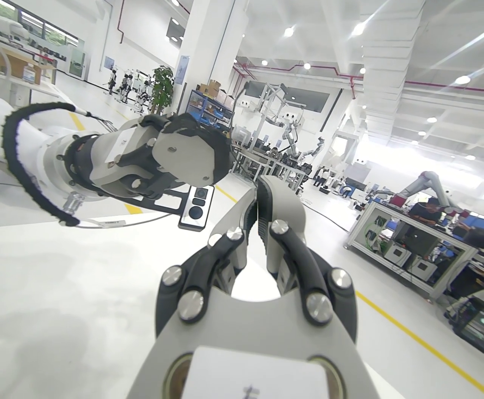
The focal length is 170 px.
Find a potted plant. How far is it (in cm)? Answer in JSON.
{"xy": [163, 78], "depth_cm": 458.6}
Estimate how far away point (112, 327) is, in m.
0.261
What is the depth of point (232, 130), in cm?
410.3
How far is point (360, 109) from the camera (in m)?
6.261
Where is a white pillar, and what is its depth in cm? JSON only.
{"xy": [216, 27], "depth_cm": 423.2}
